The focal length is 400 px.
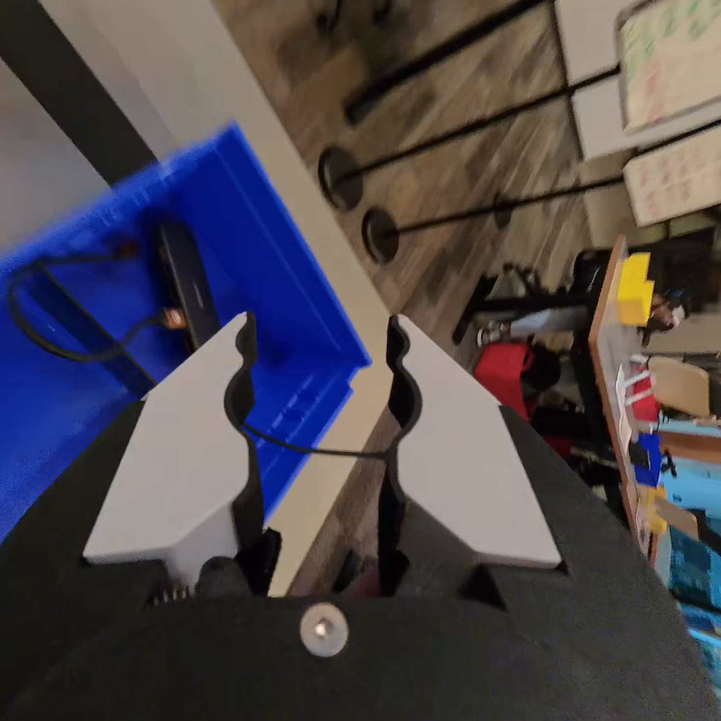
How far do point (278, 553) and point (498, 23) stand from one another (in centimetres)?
175.8

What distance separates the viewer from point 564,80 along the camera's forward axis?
3.735 metres

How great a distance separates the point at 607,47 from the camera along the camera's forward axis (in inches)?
134.20

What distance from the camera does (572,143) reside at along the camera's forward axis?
12.960 ft

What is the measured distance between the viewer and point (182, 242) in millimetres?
299

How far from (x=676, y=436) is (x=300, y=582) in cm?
368.9

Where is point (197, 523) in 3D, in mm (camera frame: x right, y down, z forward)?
(-27, 27, 63)

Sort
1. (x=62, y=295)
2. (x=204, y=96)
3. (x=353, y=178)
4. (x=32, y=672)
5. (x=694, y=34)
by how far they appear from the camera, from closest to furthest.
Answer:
1. (x=32, y=672)
2. (x=62, y=295)
3. (x=204, y=96)
4. (x=694, y=34)
5. (x=353, y=178)

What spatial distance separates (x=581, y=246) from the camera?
14.325 ft

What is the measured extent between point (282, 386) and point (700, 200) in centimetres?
136.8

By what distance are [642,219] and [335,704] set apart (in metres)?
1.539

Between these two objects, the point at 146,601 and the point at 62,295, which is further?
the point at 62,295

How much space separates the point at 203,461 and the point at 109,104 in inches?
12.96

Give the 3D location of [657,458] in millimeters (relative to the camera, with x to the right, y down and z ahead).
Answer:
(1880, 637, 2765)

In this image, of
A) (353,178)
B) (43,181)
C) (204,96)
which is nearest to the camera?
(43,181)

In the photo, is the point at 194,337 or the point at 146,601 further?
the point at 194,337

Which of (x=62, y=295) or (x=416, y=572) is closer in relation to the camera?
(x=416, y=572)

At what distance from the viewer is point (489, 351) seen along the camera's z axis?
2576 millimetres

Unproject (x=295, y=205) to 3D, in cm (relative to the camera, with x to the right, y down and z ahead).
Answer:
(-7.2, -16.4, 41.5)

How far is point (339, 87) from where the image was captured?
5.176 feet

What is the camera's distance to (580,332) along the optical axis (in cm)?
212.0

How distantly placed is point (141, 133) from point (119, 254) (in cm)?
10.1

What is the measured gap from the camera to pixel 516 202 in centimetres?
142.7
